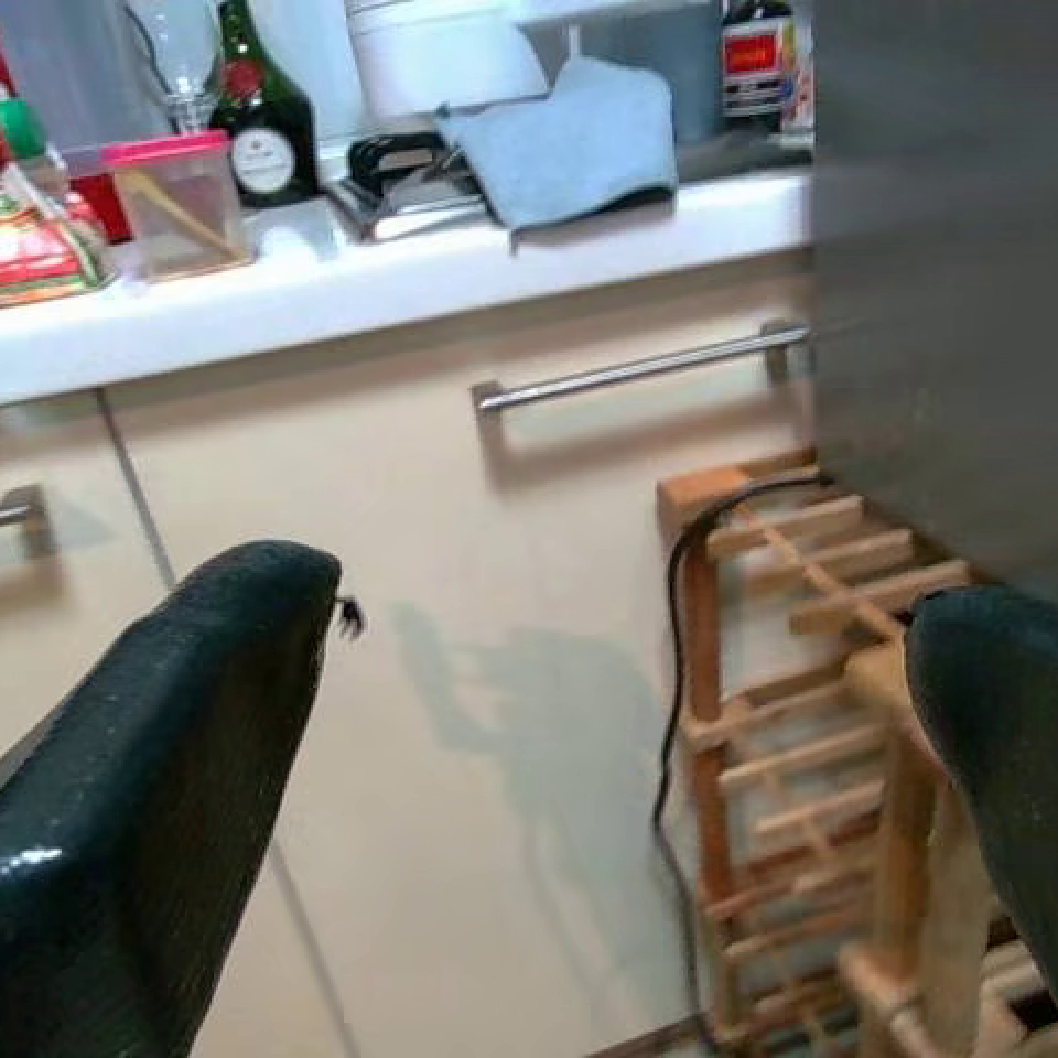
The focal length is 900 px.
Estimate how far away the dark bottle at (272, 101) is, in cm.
77.4
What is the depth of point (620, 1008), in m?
0.766
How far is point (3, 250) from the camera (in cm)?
45.4
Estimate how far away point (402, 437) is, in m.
0.490
